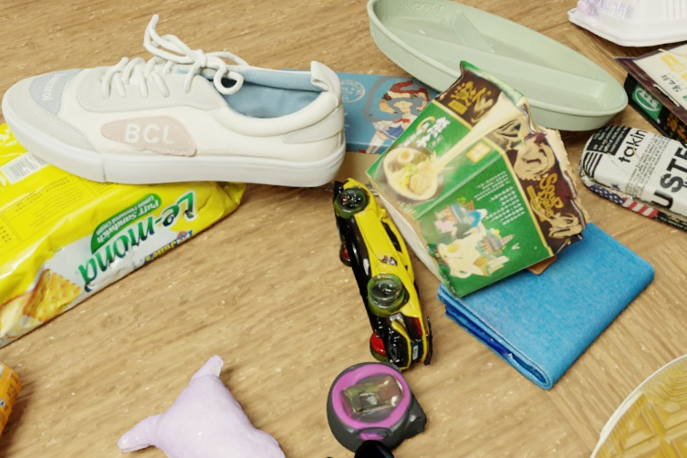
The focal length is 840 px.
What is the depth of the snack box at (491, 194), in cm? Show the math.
Opposite edges: (428, 103), (545, 260)
Physical size across the line of sight ≈ 13.4 cm
Apparent size = √((545 - 428)² + (260 - 103)²) = 196 px
Depth = focal length × physical size / apparent size = 840 × 13.4 / 196 = 57.4 cm
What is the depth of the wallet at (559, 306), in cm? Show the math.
Opposite edges: (601, 229), (489, 347)
Physical size across the line of sight ≈ 11.8 cm
Apparent size = √((601 - 489)² + (347 - 229)²) = 163 px
Depth = focal length × physical size / apparent size = 840 × 11.8 / 163 = 60.8 cm
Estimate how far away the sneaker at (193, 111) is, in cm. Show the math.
Opposite edges: (3, 98), (343, 102)
Physical size across the line of sight ≈ 23.3 cm
Apparent size = √((343 - 3)² + (102 - 98)²) = 340 px
Depth = focal length × physical size / apparent size = 840 × 23.3 / 340 = 57.6 cm
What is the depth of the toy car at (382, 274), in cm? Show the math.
Opposite edges: (347, 178), (409, 369)
Physical size across the line of sight ≈ 14.0 cm
Apparent size = √((409 - 347)² + (369 - 178)²) = 201 px
Depth = focal length × physical size / apparent size = 840 × 14.0 / 201 = 58.5 cm
